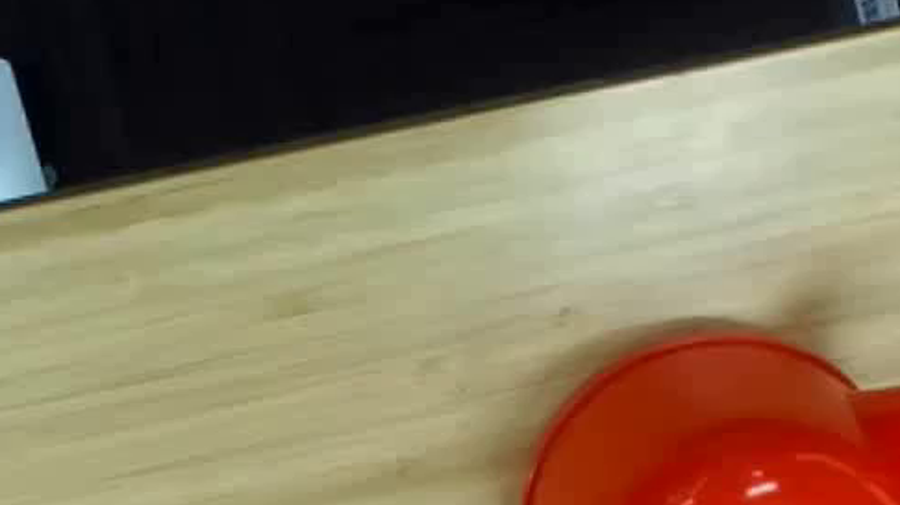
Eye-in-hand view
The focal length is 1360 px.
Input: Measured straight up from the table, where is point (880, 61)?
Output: 0.0 centimeters
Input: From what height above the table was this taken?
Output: 37.5 centimeters
